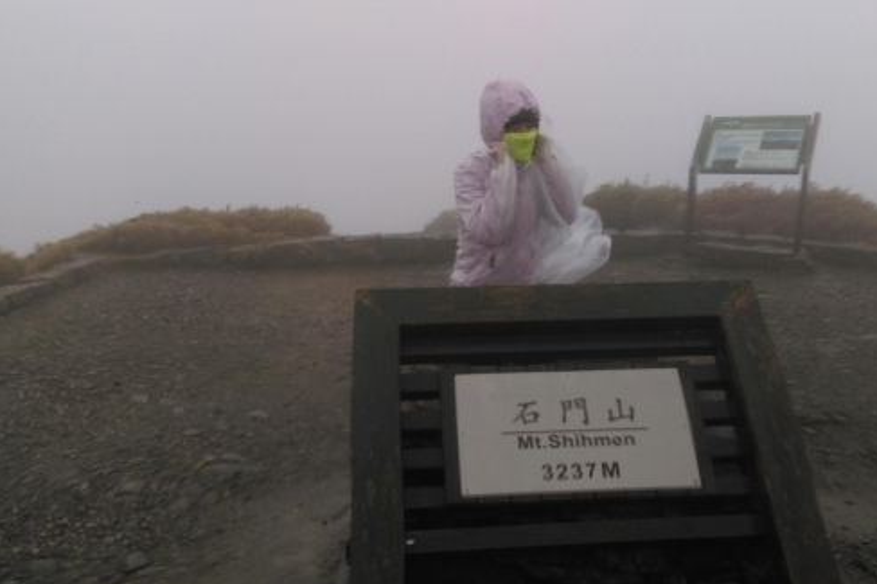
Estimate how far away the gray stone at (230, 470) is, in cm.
346.7
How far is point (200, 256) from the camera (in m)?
7.08
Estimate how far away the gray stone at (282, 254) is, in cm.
727.0
